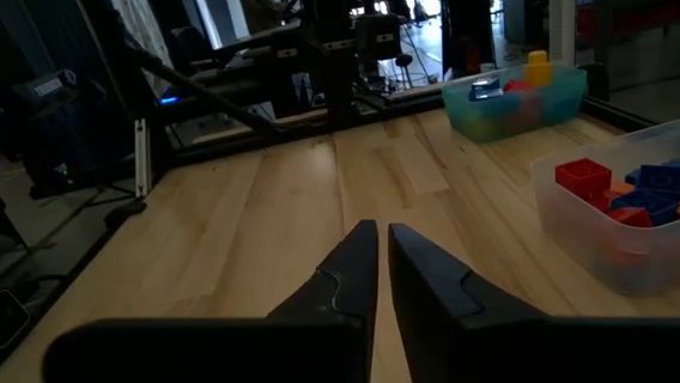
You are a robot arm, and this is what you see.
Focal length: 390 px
Operator: would 40 centimeters of forward travel leave the gripper short of the red block at 582,175
Yes or no?
Robot: No
Operator: My fingers vs the red block at 582,175: how far apart, left to right? Tell me briefly.
Robot: 20.0 centimeters to the right, approximately.
Operator: Moving forward 40 centimeters along where it's aimed, does the hand stay short of the blue block at 662,178? Yes or no?
Robot: No
Operator: is the blue block at 662,178 more right than the gripper fingers
Yes or no?
Robot: Yes
